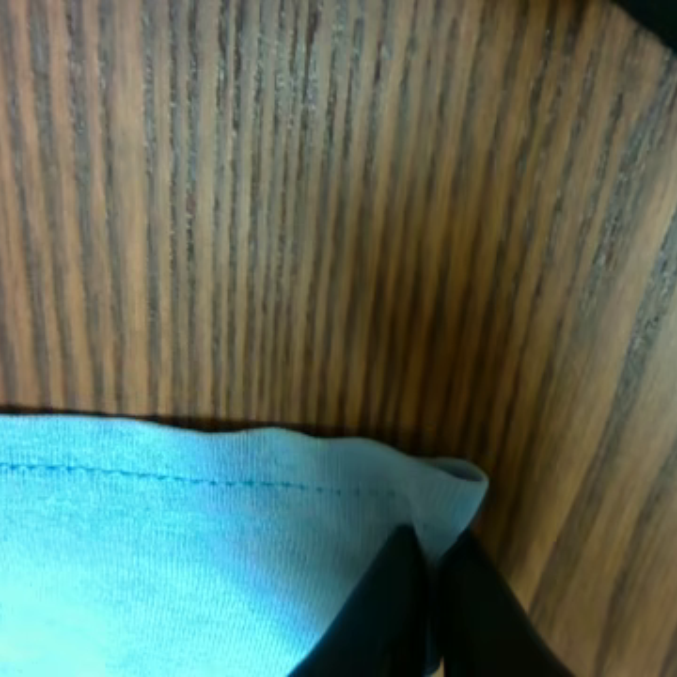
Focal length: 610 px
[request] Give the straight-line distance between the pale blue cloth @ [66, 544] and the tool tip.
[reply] 2.4in
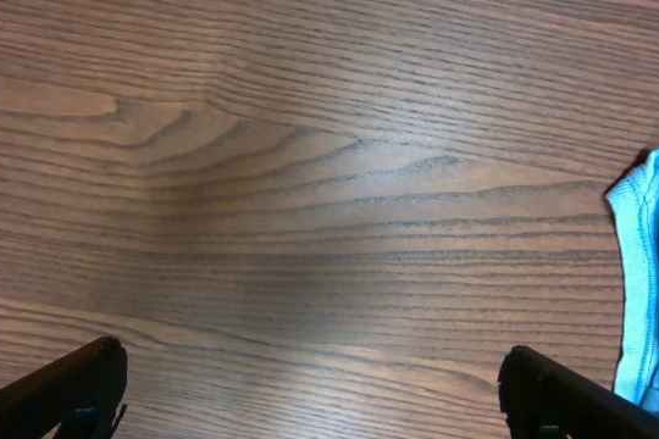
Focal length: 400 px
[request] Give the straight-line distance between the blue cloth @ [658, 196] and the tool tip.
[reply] 9.1in
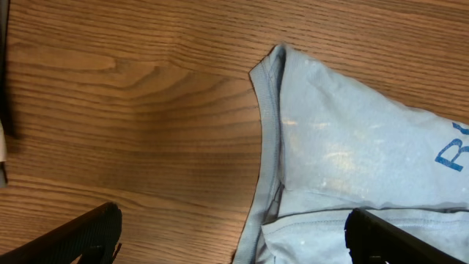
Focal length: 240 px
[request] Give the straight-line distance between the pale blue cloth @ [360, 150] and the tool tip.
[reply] 6.6in
